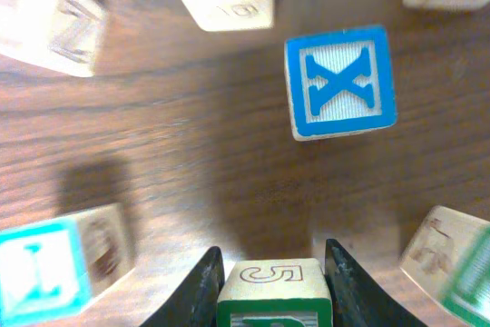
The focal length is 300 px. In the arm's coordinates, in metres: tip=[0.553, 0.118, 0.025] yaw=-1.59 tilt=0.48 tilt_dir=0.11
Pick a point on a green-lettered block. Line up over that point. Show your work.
Green-lettered block: at (271, 290)
Spot straight below the gripper: (266, 270)
Gap right in the image: about 0.003 m
Gap up in the image: about 0.001 m
Image right, in the arm's axes = (cos(yaw), sin(yaw)) = (cos(-1.59), sin(-1.59)) = (-0.019, -1.000)
Image up, in the arm's axes = (-sin(yaw), cos(yaw)) = (1.000, -0.019)
Move = gap right * image right + gap up * image up = 0.003 * (-0.019, -1.000) + 0.001 * (1.000, -0.019) = (0.001, -0.003) m
Target = tip + move = (0.553, 0.118) + (0.001, -0.003) = (0.554, 0.115) m
Length of the move = sqrt(0.001^2 + (-0.003)^2) = 0.003 m
Lined up before the move (within 0.02 m)? 0.003 < 0.02, so yes
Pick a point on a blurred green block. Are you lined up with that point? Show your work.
Blurred green block: at (487, 272)
Spot straight below the gripper: (266, 270)
Gap right in the image: about 0.066 m
Gap up in the image: about 0.002 m
Image right, in the arm's axes = (cos(yaw), sin(yaw)) = (cos(-1.59), sin(-1.59)) = (-0.019, -1.000)
Image up, in the arm's axes = (-sin(yaw), cos(yaw)) = (1.000, -0.019)
Move = gap right * image right + gap up * image up = 0.066 * (-0.019, -1.000) + 0.002 * (1.000, -0.019) = (0.001, -0.066) m
Target = tip + move = (0.553, 0.118) + (0.001, -0.066) = (0.554, 0.052) m
Length of the move = sqrt(0.001^2 + (-0.066)^2) = 0.066 m
Lined up (within 0.02 m)? 0.066 >= 0.02, so no
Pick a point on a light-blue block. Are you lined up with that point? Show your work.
Light-blue block: at (37, 272)
Spot straight below the gripper: (266, 270)
Gap right in the image: about -0.074 m
Gap up in the image: about -0.001 m
Image right, in the arm's axes = (cos(yaw), sin(yaw)) = (cos(-1.59), sin(-1.59)) = (-0.019, -1.000)
Image up, in the arm's axes = (-sin(yaw), cos(yaw)) = (1.000, -0.019)
Move = gap right * image right + gap up * image up = -0.074 * (-0.019, -1.000) + (-0.001) * (1.000, -0.019) = (0.000, 0.074) m
Target = tip + move = (0.553, 0.118) + (0.000, 0.074) = (0.553, 0.192) m
Length of the move = sqrt(0.000^2 + 0.074^2) = 0.074 m
Lined up (within 0.02 m)? 0.074 >= 0.02, so no
